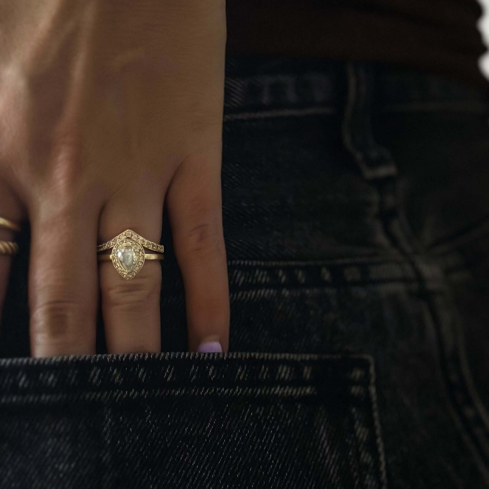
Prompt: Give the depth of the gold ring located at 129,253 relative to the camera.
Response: 19.3 cm.

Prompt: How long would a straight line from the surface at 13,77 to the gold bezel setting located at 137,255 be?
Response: Around 6.2 cm, point to point.

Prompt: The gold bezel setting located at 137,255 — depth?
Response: Estimated at 19.4 cm.

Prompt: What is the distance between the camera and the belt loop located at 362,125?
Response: Close to 24.5 cm.

